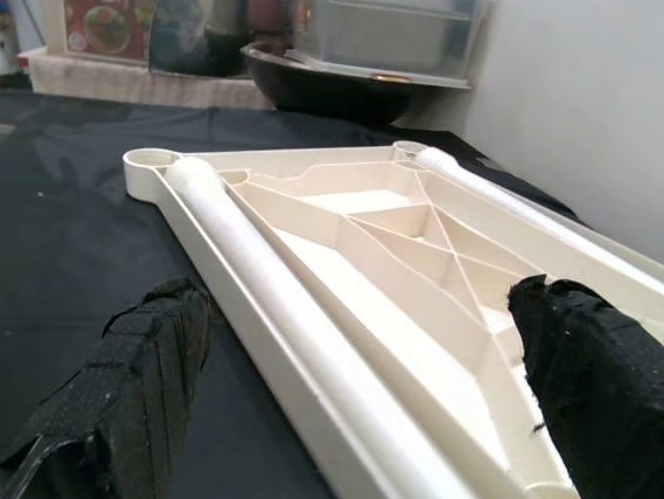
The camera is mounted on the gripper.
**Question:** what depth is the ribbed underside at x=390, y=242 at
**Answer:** around 37.3 centimetres

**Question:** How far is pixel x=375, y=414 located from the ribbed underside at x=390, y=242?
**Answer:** around 18.9 centimetres

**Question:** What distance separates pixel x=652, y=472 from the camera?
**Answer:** around 6.5 centimetres

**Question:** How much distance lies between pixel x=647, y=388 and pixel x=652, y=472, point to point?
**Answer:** around 1.1 centimetres

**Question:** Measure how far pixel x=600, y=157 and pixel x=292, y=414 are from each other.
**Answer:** around 50.6 centimetres

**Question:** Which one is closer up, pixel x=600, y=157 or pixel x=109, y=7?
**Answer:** pixel x=600, y=157

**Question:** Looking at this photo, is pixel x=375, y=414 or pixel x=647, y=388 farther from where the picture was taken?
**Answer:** pixel x=375, y=414

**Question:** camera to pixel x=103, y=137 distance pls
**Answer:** around 57.6 centimetres

